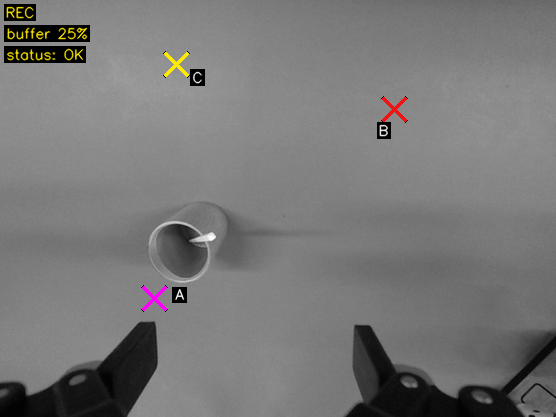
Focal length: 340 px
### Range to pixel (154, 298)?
0.578 metres.

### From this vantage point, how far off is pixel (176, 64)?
0.489 metres.

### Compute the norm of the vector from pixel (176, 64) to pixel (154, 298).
0.382 metres.

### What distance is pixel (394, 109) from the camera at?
0.498 metres.

